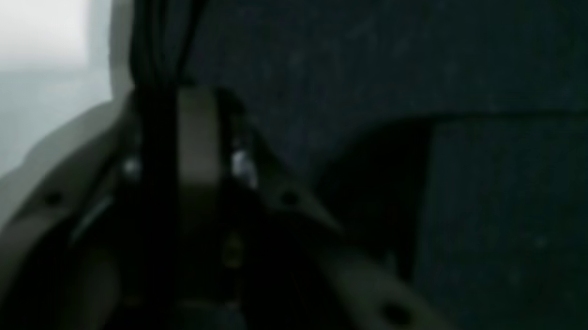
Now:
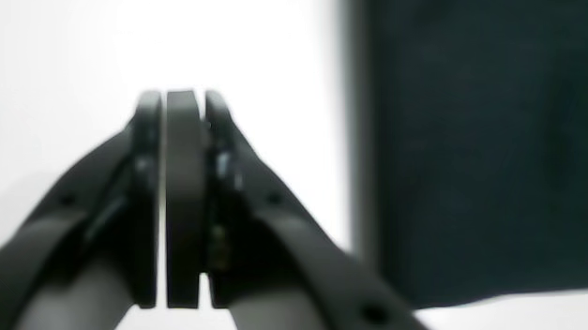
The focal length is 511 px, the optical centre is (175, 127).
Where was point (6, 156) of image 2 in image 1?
hidden
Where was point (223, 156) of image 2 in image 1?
on the gripper
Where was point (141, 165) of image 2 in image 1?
on the gripper
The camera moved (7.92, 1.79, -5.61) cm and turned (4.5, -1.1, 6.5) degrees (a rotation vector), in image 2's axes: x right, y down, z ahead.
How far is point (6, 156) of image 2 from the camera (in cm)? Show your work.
Match in image 1: hidden, so can't triangulate
Estimated depth: about 18.6 cm
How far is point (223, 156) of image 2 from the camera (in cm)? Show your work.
Match in image 1: it moves with the camera, so can't triangulate
Estimated depth: about 9.8 cm
